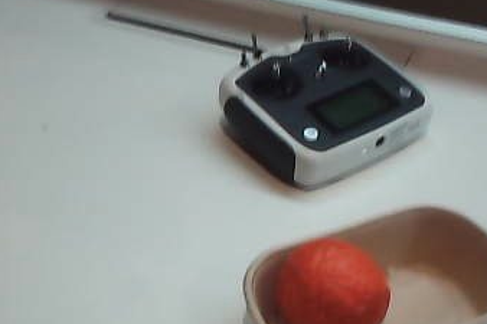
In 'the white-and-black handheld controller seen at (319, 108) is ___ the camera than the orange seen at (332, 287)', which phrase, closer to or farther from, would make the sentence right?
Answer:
farther from
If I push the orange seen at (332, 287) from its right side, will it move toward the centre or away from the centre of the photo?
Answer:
toward the centre
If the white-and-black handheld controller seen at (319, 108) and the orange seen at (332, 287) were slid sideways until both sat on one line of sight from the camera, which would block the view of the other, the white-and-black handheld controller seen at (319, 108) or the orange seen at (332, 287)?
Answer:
the orange
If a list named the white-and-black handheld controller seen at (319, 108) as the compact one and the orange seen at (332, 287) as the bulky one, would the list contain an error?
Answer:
yes
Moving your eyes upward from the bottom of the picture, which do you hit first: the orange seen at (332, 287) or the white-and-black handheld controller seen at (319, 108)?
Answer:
the orange
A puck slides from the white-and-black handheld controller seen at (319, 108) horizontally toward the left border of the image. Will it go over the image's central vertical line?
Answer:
yes
